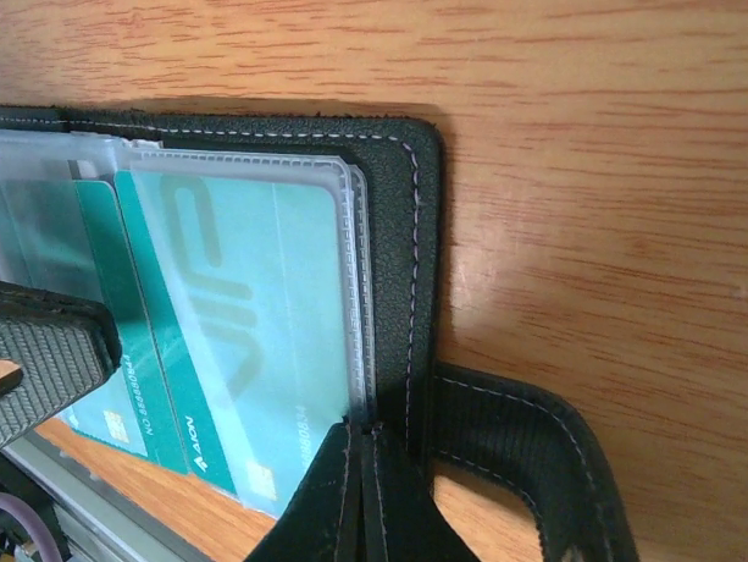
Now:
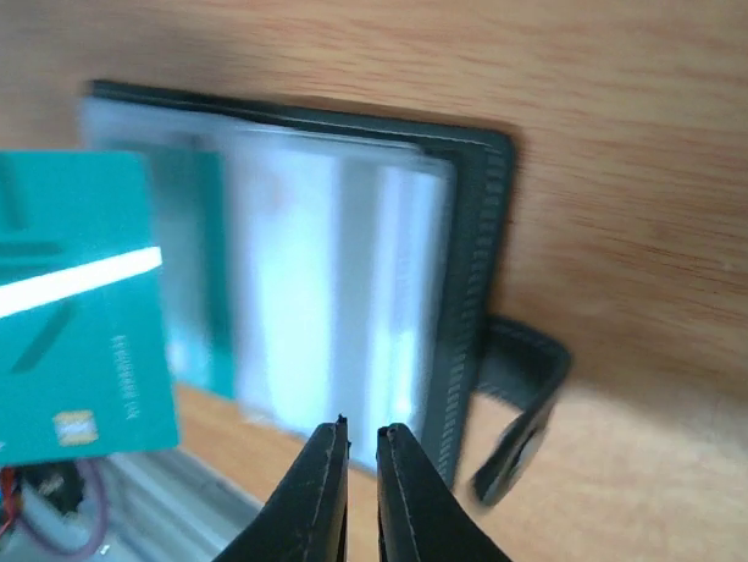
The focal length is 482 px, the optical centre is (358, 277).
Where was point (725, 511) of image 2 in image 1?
out of view
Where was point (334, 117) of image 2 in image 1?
[206, 129]
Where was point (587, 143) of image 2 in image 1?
[523, 130]
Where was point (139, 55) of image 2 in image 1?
[1, 75]
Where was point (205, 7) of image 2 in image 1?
[49, 7]
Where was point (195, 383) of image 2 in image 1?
[128, 448]
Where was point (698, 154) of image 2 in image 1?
[683, 131]
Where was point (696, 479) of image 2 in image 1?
out of view
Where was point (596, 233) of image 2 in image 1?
[551, 255]
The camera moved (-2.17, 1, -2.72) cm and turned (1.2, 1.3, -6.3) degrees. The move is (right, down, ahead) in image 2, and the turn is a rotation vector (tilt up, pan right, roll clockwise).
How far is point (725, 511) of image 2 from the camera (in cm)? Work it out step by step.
Match in image 1: out of view, so can't triangulate
Estimated depth ≈ 9.8 cm
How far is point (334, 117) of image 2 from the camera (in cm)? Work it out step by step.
Match in image 1: (206, 129)
Lens distortion: small
Without the rotation = (206, 129) rotated by (-1.2, -1.3, 6.3) degrees = (212, 123)
Shift in x = 212 − 334 = -122 px
Pixels from centre = 212 − 358 = -146 px
Depth = (focal length × move right − pixels from centre × move ahead) ÷ shift = (482 × (-2.17) − (-146) × (-2.72)) ÷ (-122) = (-1045.94 − 397.12) ÷ (-122) = -1443.06 ÷ (-122) = 11.8 cm
